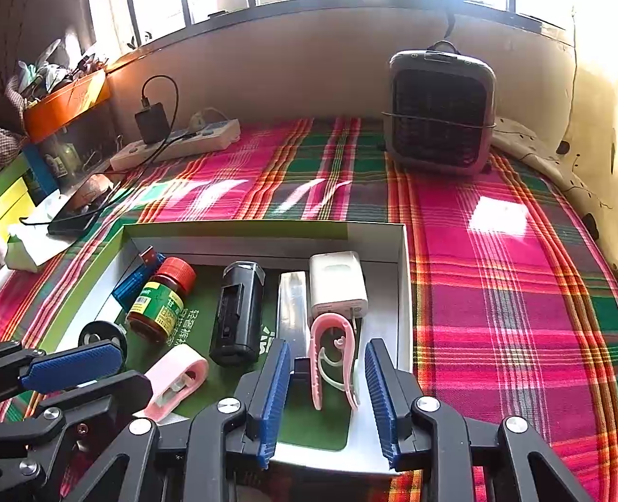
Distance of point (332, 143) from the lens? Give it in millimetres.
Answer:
387mm.
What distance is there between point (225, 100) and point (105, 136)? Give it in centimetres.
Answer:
33.4cm.
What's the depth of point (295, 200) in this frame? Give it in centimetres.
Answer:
28.8cm.
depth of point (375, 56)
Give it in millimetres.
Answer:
390mm.
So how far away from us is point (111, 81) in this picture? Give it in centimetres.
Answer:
50.1cm.
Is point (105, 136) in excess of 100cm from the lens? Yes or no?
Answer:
No.
